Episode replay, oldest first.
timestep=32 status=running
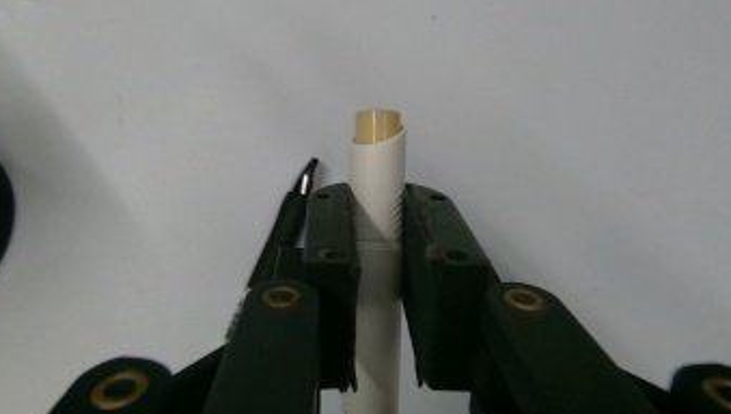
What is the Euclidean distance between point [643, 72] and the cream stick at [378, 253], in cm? About 17 centimeters.
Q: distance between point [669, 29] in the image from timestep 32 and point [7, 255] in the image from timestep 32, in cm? Around 29 centimeters.
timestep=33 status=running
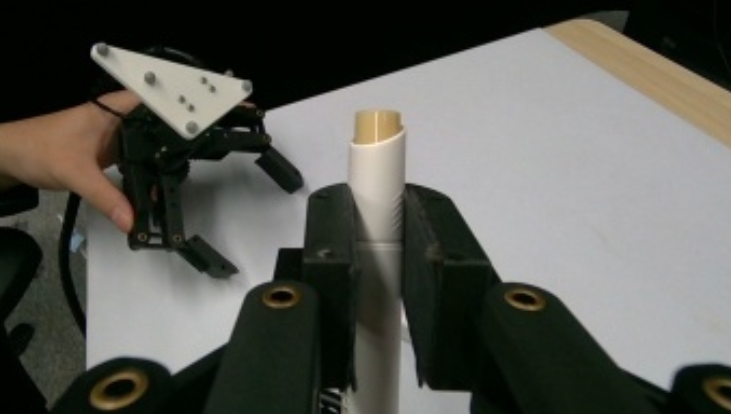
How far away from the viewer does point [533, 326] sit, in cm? I'd say 6 centimeters.
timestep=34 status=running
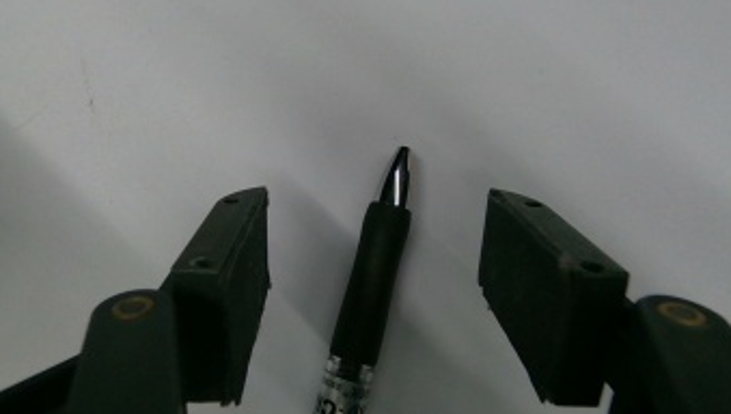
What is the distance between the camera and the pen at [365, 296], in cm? The depth is 12 centimeters.
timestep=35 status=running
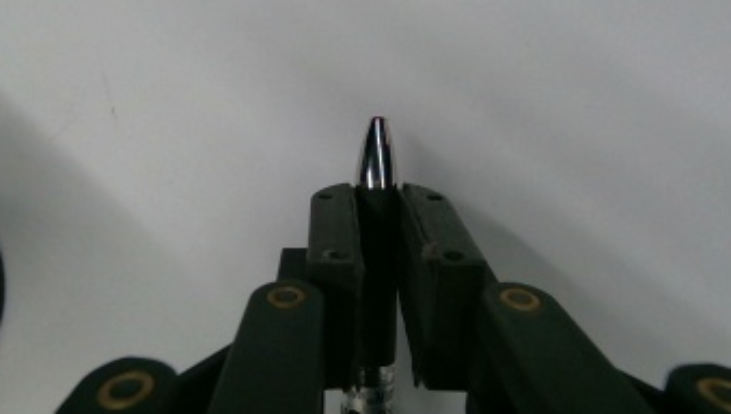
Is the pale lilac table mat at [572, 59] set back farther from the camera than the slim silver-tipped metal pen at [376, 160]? Yes.
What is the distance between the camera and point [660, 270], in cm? That's 13 centimeters.
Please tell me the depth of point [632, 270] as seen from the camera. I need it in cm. Around 13 centimeters.
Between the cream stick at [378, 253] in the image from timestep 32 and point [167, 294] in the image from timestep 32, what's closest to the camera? The cream stick at [378, 253] in the image from timestep 32, by the look of it.
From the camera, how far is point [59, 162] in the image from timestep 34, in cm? About 12 centimeters.
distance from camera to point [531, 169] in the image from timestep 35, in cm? 13 centimeters.
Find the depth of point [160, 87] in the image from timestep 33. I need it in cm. It's 26 centimeters away.
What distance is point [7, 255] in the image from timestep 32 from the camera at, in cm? About 17 centimeters from the camera.
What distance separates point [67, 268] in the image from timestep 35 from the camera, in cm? Somewhere near 13 centimeters.
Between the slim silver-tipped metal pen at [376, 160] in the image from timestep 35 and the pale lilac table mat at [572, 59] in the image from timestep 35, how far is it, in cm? Around 8 centimeters, point to point.
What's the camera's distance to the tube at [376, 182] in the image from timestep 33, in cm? Looks like 10 centimeters.
